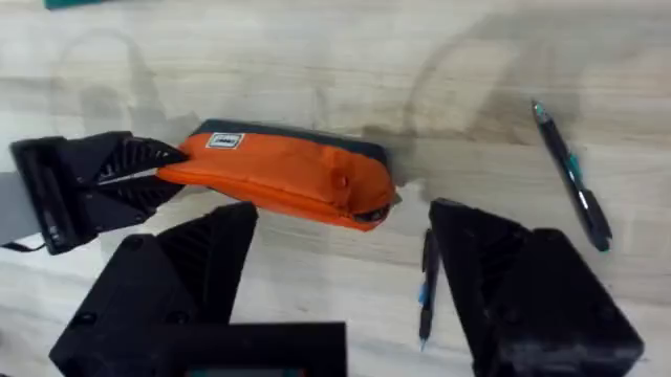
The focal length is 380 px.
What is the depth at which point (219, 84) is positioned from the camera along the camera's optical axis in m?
0.419

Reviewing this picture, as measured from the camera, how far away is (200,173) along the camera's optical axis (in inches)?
13.23

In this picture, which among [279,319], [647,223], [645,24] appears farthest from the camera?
[279,319]

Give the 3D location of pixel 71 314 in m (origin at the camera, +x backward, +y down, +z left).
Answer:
(-0.573, 0.199, 0.401)

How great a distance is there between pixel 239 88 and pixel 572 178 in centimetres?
33.5

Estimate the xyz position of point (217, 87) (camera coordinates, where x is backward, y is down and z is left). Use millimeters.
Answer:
(-420, -104, 134)

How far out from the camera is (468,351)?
15.97 inches

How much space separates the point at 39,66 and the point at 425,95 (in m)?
0.484

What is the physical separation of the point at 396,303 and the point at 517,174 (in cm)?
18.3

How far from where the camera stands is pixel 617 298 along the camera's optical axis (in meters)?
0.351

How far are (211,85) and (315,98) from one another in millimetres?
122

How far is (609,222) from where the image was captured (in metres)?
0.338

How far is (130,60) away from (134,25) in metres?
0.039

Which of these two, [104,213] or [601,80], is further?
[104,213]

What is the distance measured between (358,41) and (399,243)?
20.7cm

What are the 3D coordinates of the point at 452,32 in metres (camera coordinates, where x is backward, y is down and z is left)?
(-0.342, -0.134, -0.100)

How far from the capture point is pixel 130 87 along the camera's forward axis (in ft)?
1.488

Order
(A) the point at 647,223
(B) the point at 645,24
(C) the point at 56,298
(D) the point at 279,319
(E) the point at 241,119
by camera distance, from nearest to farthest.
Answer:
(B) the point at 645,24 < (A) the point at 647,223 < (E) the point at 241,119 < (D) the point at 279,319 < (C) the point at 56,298

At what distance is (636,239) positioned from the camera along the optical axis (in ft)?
1.101

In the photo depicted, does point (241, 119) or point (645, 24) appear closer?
point (645, 24)

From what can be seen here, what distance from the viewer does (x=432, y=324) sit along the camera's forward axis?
41.0 cm

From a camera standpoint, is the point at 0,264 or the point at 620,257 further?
the point at 0,264

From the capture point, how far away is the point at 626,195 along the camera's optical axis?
12.99 inches
